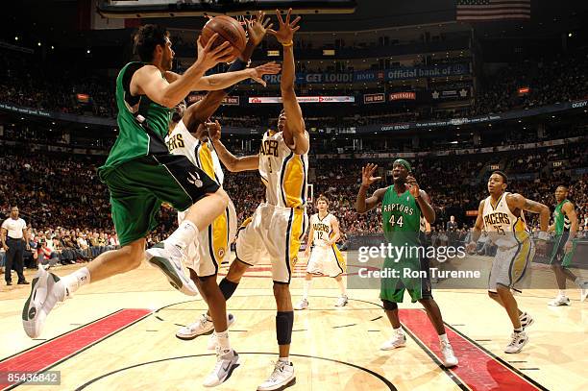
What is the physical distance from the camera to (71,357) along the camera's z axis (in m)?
4.84

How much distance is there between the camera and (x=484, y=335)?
6.14 m

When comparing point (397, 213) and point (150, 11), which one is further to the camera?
point (150, 11)

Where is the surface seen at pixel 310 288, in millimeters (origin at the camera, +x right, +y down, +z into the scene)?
(407, 2257, 11086)

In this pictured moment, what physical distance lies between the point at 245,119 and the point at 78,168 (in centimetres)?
1385

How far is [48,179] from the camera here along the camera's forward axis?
94.3 feet

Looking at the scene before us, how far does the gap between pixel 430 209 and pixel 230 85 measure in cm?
281

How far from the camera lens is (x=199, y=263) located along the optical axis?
4.09 meters

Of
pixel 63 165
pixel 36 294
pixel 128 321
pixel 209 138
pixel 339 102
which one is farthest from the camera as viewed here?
pixel 339 102

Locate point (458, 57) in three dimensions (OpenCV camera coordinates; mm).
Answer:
(13950, -11713, 38750)

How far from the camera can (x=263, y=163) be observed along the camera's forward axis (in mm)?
4547

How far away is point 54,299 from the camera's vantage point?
9.83 ft

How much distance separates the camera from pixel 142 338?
579 cm

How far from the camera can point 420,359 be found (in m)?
4.99

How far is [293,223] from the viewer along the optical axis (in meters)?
4.24

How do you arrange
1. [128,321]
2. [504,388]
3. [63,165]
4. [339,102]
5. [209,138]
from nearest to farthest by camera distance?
[504,388] < [209,138] < [128,321] < [63,165] < [339,102]

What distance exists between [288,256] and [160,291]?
6.94 meters

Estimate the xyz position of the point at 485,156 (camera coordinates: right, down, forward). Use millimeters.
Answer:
(15325, -3149, 36594)

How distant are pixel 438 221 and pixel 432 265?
1840 cm

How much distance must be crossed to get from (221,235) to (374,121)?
3686cm

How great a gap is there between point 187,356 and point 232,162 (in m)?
2.17

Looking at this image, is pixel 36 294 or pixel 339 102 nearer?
pixel 36 294

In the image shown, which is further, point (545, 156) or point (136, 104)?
point (545, 156)
